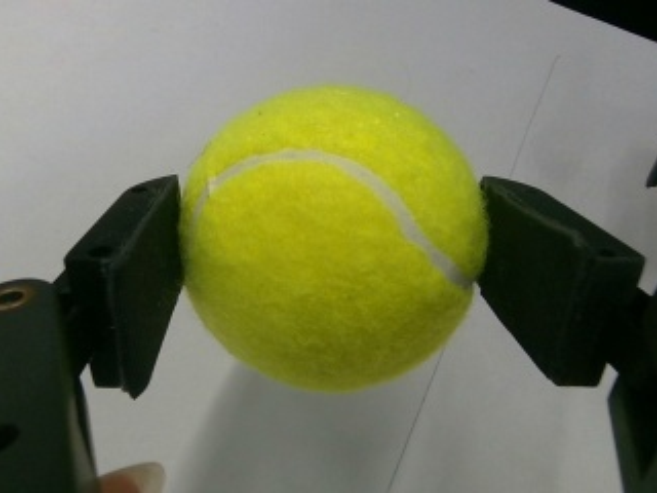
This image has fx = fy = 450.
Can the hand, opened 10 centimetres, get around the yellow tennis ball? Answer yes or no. yes
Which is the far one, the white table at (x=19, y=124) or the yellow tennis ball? The white table is further away.
